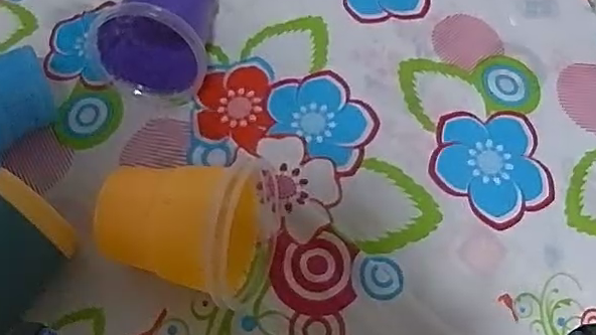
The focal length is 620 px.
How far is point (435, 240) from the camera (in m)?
0.355
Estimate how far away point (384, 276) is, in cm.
34.2
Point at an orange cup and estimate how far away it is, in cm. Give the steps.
Location: (179, 221)
Edges: (178, 166), (181, 288)
Size in the image = √((181 − 178)² + (288 − 166)²) = 122 px
Physical size ≈ 6.2 cm
Depth = focal length × physical size ÷ size in the image = 620 × 6.2 ÷ 122 = 31.5 cm
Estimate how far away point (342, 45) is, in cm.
43.4
